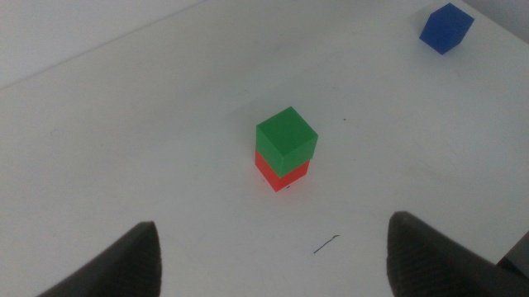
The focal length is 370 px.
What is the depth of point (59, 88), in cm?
56.9
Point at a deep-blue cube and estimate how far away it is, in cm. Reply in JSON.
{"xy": [449, 23], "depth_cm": 58.1}
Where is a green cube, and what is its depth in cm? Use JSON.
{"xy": [287, 137], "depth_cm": 40.4}
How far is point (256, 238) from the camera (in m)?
0.448
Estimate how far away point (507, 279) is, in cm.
7.6
